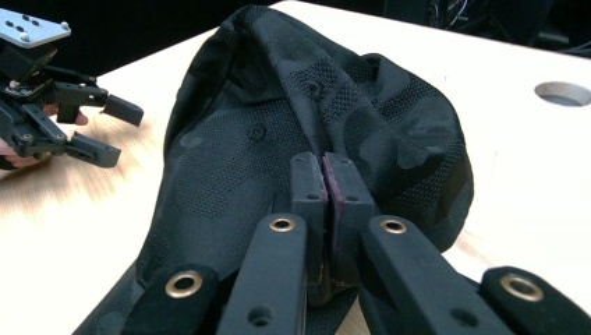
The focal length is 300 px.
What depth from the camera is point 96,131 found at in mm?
374

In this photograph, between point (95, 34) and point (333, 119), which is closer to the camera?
point (333, 119)

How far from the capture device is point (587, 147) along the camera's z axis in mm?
258

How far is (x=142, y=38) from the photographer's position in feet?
3.721

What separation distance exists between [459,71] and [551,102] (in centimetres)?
9.8

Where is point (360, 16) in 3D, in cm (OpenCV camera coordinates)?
(11.5, -26.5, 52.9)

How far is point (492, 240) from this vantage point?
0.206m

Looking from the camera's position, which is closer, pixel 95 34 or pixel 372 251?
pixel 372 251

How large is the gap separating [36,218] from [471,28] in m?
2.051

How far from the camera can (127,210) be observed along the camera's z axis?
272 mm

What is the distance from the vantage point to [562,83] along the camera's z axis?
323 millimetres

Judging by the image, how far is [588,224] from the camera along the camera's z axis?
207 millimetres

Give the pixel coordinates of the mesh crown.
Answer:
(307,105)

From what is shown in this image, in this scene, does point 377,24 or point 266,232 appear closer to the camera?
point 266,232

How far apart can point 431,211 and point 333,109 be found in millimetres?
56

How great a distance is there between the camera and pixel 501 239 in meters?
0.206

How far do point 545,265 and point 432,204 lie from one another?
0.460 ft

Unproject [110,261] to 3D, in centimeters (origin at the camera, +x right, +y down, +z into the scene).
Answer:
(-14.4, 7.4, 23.5)
